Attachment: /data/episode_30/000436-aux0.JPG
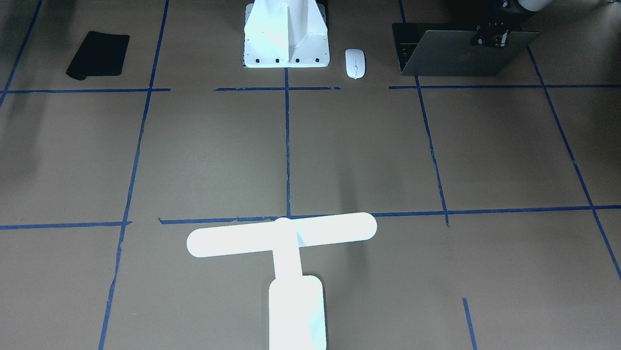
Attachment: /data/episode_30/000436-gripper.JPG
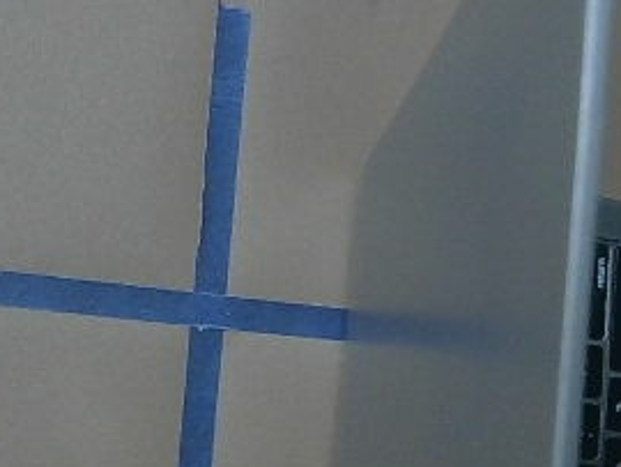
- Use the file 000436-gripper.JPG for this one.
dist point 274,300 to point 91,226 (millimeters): 56
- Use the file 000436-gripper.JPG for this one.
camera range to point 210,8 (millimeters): 326
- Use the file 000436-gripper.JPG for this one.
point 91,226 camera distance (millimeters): 308
